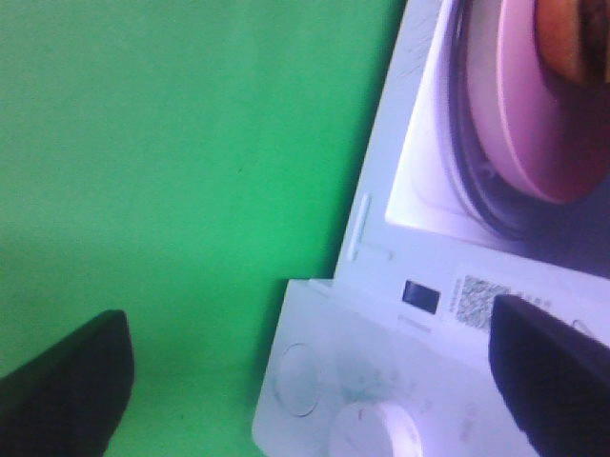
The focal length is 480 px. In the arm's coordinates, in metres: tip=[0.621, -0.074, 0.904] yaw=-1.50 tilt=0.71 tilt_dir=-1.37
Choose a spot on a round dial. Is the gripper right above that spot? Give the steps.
Round dial: pixel (376, 432)
Going straight down, the gripper lands at: (110, 218)
Error right in the picture ≈ 0.054 m
Error up in the picture ≈ -0.072 m
Picture right, in the arm's axes = (cos(yaw), sin(yaw)) = (cos(-1.50), sin(-1.50)) = (0.071, -0.997)
Picture up, in the arm's axes = (-sin(yaw), cos(yaw)) = (0.997, 0.071)
Move = error right × picture right + error up × picture up = 0.054 × (0.071, -0.997) + (-0.072) × (0.997, 0.071) = (-0.068, -0.059) m
New position = tip + move = (0.621, -0.074) + (-0.068, -0.059) = (0.553, -0.133) m
Length of the move = √((-0.068)² + (-0.059)²) = 0.090 m
Lined up (within 0.02 m)? 0.090 ≥ 0.02, so no
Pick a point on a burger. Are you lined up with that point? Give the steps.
Burger: pixel (572, 39)
Going straight down, the gripper lands at: (110, 218)
Error right in the picture ≈ 0.253 m
Error up in the picture ≈ 0.084 m
Picture right, in the arm's axes = (cos(yaw), sin(yaw)) = (cos(-1.50), sin(-1.50)) = (0.071, -0.997)
Picture up, in the arm's axes = (-sin(yaw), cos(yaw)) = (0.997, 0.071)
Move = error right × picture right + error up × picture up = 0.253 × (0.071, -0.997) + 0.084 × (0.997, 0.071) = (0.102, -0.246) m
New position = tip + move = (0.621, -0.074) + (0.102, -0.246) = (0.723, -0.320) m
Length of the move = √(0.102² + (-0.246)²) = 0.266 m
Lined up (within 0.02 m)? 0.266 ≥ 0.02, so no
